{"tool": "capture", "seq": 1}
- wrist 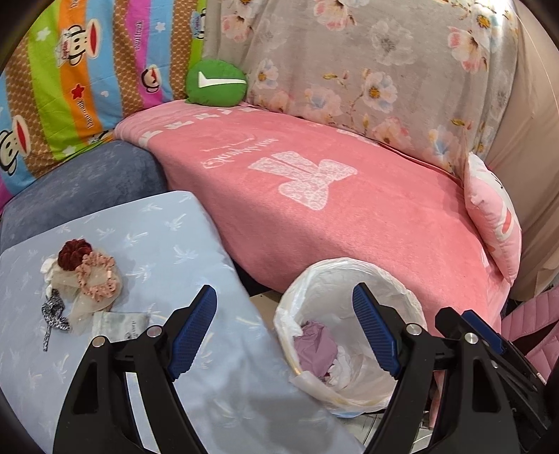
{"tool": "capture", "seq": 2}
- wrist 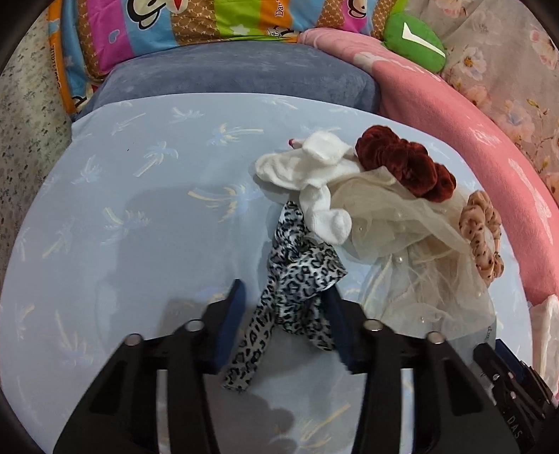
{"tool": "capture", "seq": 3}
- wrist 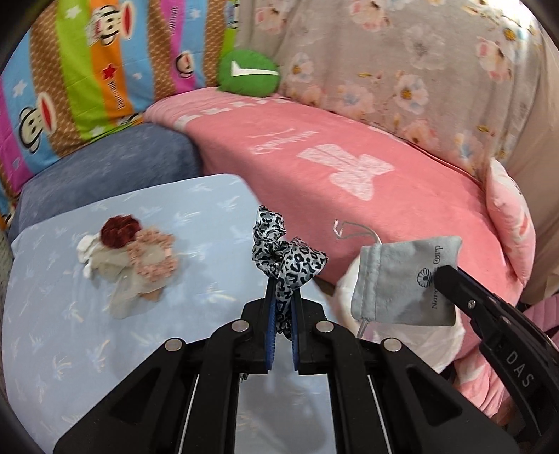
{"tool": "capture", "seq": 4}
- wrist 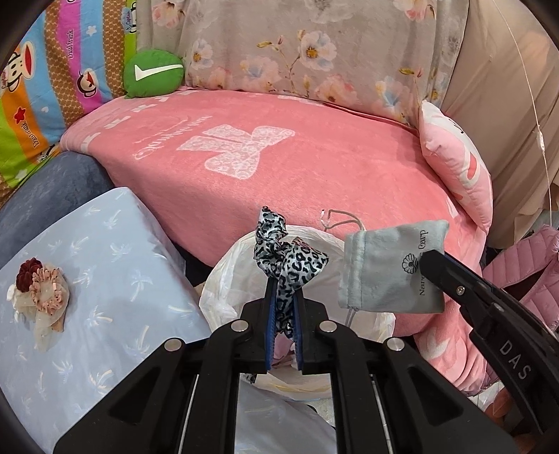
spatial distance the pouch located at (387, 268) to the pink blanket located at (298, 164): 34.5 centimetres
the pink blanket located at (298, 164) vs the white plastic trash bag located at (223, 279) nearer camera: the white plastic trash bag
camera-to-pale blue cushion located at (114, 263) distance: 28.0 centimetres
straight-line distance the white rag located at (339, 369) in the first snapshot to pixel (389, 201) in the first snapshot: 41.6 centimetres
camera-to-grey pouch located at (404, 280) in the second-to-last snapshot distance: 14.5 centimetres
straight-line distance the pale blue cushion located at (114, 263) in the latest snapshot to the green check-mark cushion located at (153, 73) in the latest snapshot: 104.5 centimetres
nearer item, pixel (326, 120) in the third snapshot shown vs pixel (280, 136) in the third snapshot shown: pixel (280, 136) in the third snapshot shown
